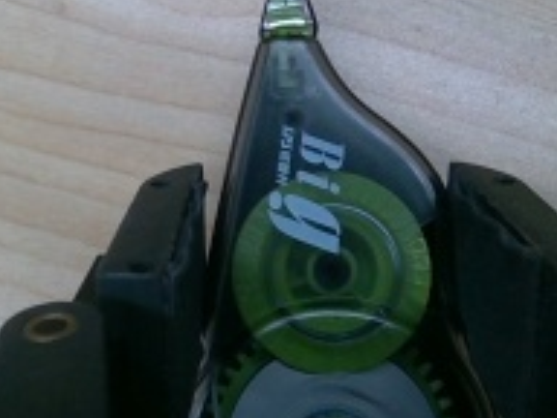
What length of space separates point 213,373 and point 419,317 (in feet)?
0.094

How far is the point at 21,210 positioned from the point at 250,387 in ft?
0.192

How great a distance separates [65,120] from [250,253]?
0.176ft

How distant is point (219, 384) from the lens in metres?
0.086

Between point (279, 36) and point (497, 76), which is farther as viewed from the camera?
point (497, 76)

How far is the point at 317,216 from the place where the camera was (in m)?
0.086

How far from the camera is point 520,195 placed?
0.278 ft

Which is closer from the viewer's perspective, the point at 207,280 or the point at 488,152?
the point at 207,280

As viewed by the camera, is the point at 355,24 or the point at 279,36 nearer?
the point at 279,36

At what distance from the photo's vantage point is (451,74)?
11.9cm

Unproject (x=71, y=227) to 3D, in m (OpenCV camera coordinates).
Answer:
(-0.038, 0.003, 0.115)

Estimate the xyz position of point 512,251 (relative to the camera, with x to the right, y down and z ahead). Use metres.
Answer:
(0.028, 0.005, 0.075)

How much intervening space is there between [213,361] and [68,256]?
0.137 ft

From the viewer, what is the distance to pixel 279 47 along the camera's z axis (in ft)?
0.296

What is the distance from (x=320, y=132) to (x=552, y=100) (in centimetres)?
5.5

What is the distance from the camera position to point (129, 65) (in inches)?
4.71

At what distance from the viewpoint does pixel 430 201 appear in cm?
9.0

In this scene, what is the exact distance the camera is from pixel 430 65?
119mm

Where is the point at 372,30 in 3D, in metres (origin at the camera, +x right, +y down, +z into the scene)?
(0.018, -0.035, 0.120)

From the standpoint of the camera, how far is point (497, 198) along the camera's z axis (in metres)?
0.084

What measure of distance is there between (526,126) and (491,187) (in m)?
0.036
